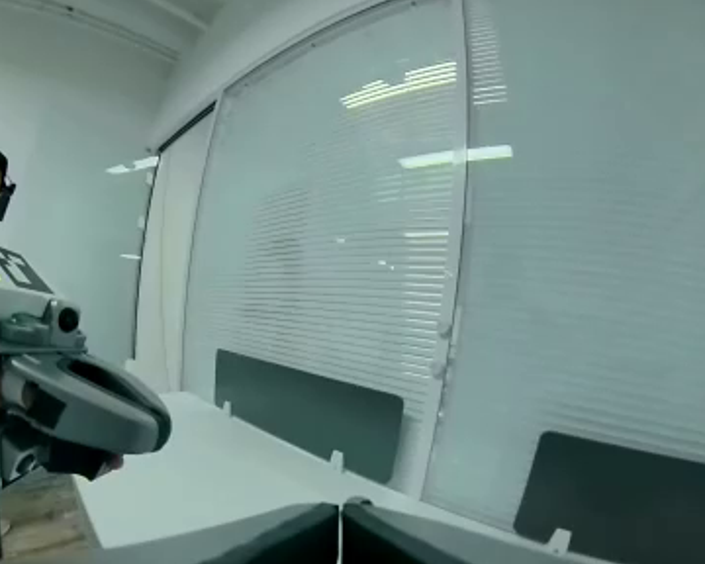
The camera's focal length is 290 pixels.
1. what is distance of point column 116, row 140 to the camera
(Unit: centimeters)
About 191.9 cm
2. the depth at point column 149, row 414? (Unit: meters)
About 0.128 m
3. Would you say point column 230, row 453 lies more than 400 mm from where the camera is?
Yes
